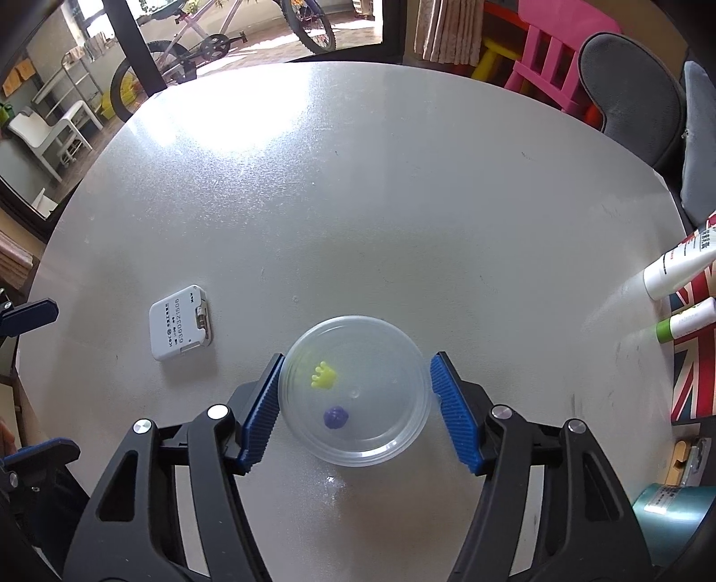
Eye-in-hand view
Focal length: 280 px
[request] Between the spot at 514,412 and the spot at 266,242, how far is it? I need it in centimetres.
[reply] 15.7 centimetres
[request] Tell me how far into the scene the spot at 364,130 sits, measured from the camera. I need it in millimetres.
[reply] 196 millimetres
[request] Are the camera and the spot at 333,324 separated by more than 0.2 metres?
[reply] no
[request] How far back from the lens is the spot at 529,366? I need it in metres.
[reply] 0.128 metres
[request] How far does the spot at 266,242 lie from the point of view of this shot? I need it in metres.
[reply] 0.163 metres
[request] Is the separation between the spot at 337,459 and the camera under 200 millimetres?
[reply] yes
